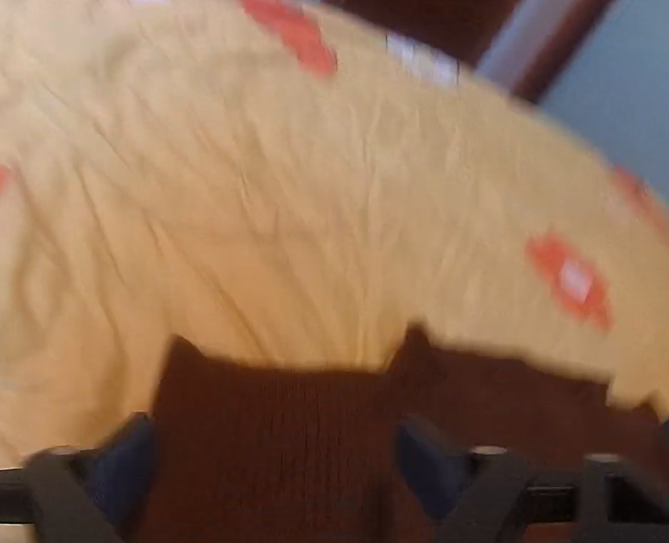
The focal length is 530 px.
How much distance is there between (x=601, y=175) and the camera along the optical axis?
674 mm

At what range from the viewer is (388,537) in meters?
0.168

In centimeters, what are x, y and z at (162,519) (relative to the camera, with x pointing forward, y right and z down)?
(13.9, -4.9, 7.3)

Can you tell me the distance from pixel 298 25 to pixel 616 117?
110.6cm

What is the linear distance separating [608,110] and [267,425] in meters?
1.410

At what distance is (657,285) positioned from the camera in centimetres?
51.5

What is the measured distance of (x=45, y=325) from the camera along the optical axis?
0.163 meters

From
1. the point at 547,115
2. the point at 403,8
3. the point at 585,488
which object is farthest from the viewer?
the point at 403,8

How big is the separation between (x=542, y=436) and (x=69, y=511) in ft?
0.742

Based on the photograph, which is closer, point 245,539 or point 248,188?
point 245,539

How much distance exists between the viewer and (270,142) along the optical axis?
30.7 cm

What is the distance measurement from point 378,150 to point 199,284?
20.0 centimetres

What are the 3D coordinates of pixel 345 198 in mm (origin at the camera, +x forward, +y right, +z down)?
(308, 6, -42)

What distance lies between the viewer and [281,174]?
291mm

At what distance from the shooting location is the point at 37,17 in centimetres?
27.9

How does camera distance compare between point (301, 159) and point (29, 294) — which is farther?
point (301, 159)

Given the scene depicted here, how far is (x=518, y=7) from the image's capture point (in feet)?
7.822

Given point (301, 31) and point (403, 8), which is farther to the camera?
point (403, 8)

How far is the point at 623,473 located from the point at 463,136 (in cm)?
42.4

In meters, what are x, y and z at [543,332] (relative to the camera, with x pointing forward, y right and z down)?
(0.324, 0.135, 0.038)

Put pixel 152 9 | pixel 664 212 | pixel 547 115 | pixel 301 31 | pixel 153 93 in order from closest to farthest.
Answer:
pixel 153 93 → pixel 152 9 → pixel 301 31 → pixel 664 212 → pixel 547 115

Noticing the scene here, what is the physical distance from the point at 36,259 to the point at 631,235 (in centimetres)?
61.1

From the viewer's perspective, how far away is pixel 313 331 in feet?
0.747
